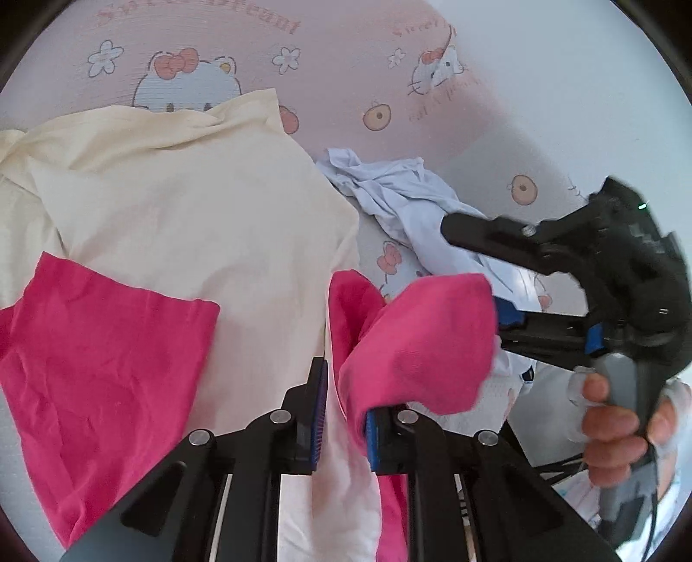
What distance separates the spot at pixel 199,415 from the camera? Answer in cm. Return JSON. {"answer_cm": 15}
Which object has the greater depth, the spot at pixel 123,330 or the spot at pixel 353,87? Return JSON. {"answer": "spot at pixel 353,87"}
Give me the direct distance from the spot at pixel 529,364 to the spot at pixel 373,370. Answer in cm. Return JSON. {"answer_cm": 32}
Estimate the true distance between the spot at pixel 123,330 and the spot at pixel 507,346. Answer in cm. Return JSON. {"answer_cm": 27}
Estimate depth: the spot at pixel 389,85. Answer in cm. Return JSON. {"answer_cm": 44}
